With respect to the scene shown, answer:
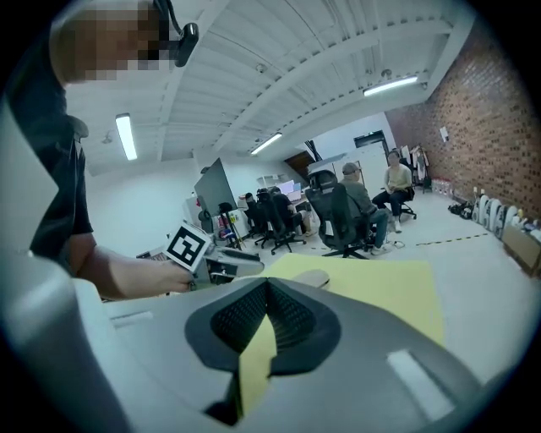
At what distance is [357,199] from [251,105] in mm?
2470

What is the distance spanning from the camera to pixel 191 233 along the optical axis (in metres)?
0.198

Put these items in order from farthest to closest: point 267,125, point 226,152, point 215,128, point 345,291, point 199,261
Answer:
point 226,152, point 267,125, point 215,128, point 345,291, point 199,261

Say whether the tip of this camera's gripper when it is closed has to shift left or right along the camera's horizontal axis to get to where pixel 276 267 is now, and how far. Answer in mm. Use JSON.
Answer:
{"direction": "right", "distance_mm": 38}

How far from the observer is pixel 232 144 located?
11.371ft

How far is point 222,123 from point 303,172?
11.614 ft

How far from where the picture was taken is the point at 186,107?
153.4 cm

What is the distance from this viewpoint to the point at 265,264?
201.3 centimetres

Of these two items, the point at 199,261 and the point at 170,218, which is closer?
the point at 199,261

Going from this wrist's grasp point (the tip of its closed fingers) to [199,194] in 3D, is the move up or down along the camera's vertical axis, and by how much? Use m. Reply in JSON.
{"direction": "up", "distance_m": 0.439}

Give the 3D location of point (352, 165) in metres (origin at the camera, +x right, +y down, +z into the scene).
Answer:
(0.972, -0.591, 1.313)

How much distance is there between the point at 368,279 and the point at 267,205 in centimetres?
181.5

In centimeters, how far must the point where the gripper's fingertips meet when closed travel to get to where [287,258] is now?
54.7

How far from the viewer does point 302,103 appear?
2.330m

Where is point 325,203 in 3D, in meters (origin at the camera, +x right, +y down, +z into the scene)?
(0.562, -0.119, 1.227)

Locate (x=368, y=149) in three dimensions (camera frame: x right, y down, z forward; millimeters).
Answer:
(3086, -2057, 3153)

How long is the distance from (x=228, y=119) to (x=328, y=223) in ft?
9.271

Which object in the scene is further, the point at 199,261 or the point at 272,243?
the point at 272,243

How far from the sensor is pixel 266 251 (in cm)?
246.1

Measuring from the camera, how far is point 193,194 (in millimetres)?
2575

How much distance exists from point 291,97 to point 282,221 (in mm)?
2525

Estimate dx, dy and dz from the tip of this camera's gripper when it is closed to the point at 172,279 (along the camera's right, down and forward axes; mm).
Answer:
(-173, 66, 82)

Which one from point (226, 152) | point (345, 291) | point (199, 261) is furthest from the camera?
point (226, 152)

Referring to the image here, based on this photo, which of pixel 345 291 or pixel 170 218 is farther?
pixel 170 218

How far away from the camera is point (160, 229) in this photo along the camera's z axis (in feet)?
7.695

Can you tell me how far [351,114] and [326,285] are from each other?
13.276 ft

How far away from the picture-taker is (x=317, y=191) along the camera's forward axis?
3.994ft
